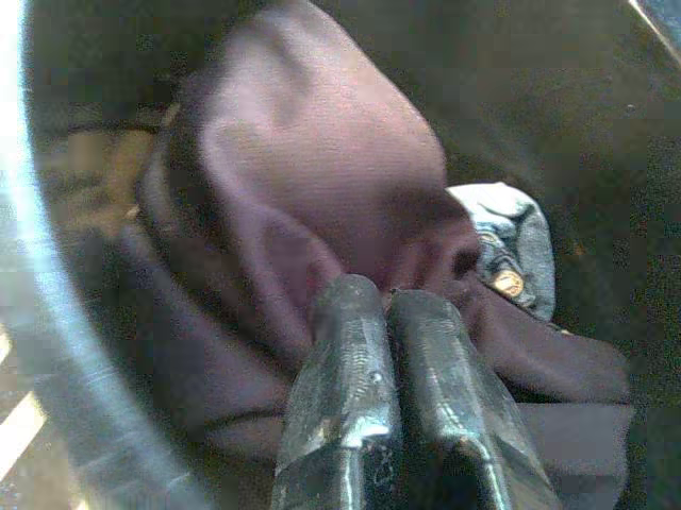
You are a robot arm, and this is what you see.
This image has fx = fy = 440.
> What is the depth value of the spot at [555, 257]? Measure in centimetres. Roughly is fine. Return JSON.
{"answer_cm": 33}
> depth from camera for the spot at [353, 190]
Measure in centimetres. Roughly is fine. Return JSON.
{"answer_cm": 16}
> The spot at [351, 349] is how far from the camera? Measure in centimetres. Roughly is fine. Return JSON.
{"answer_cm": 7}
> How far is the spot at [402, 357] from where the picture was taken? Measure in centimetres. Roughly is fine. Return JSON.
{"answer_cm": 7}
